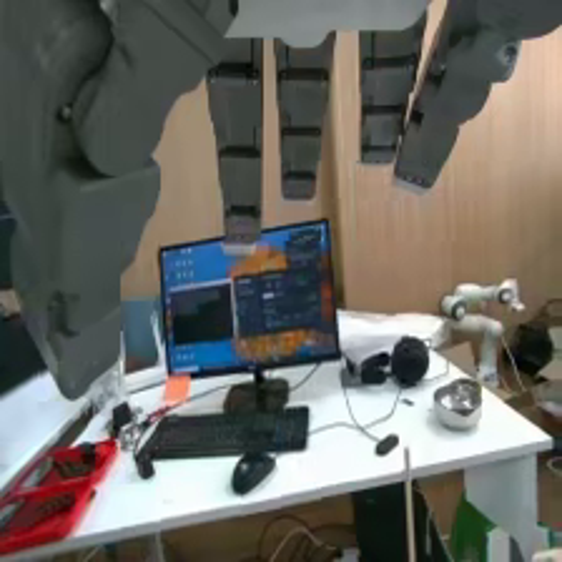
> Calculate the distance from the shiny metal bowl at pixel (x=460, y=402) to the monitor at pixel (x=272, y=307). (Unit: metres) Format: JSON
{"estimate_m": 0.535}
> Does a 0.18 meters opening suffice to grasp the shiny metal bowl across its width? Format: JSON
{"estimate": true}
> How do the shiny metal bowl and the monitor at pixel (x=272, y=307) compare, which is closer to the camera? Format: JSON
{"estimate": "shiny metal bowl"}
